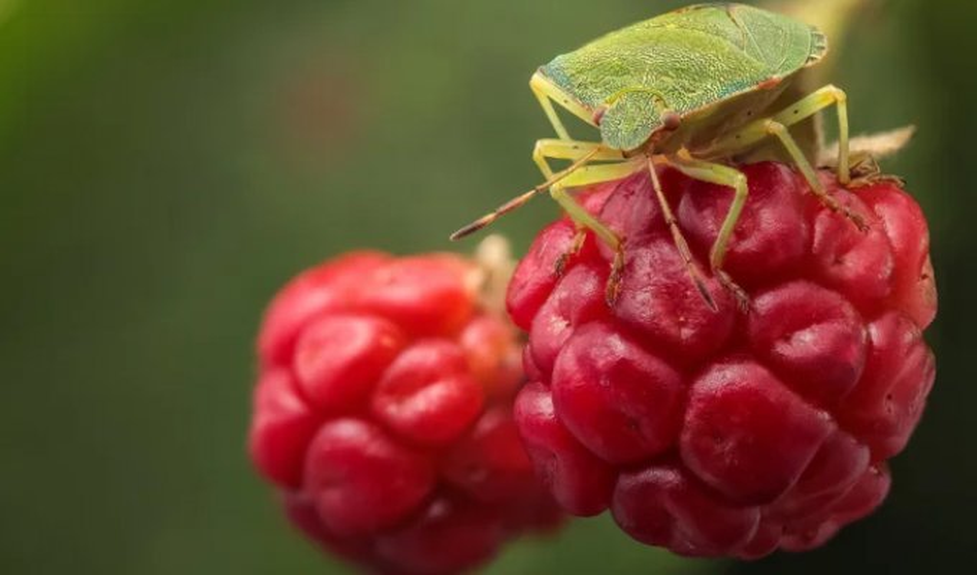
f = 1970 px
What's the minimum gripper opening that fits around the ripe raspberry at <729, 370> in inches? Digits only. 0.7
